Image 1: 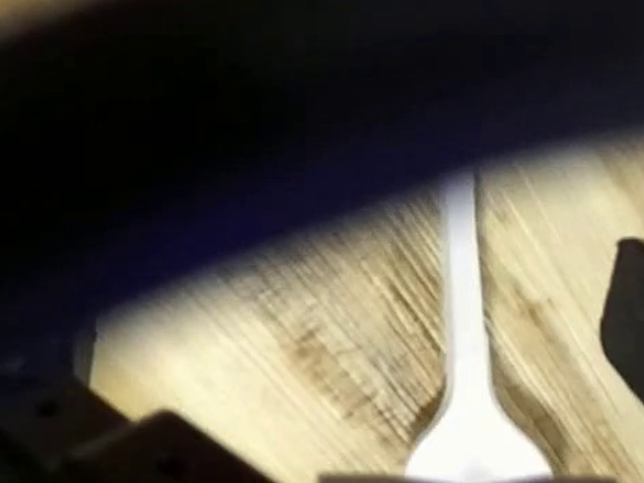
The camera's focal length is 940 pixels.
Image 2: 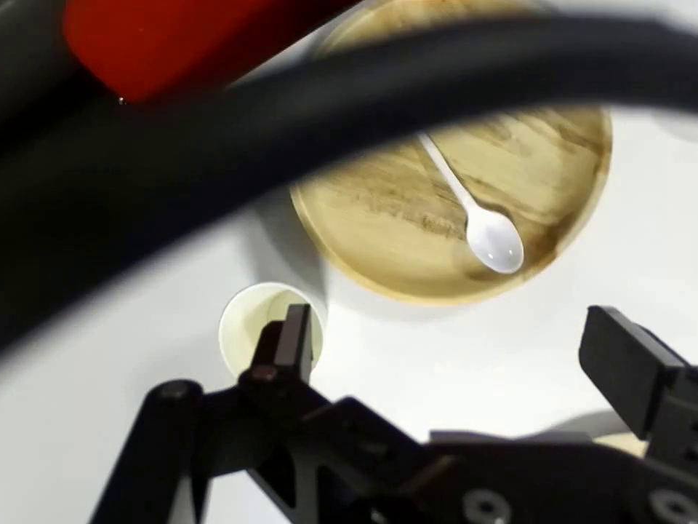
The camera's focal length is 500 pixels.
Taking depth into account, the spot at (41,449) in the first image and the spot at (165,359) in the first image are 14.0 cm apart.
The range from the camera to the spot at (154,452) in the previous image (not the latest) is 9.7 cm.
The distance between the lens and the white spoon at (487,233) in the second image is 40.6 cm.
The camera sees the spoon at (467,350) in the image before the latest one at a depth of 24.1 cm.
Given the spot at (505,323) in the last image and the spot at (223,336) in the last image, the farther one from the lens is the spot at (505,323) in the last image.
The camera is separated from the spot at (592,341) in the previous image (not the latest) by 24.5 cm.
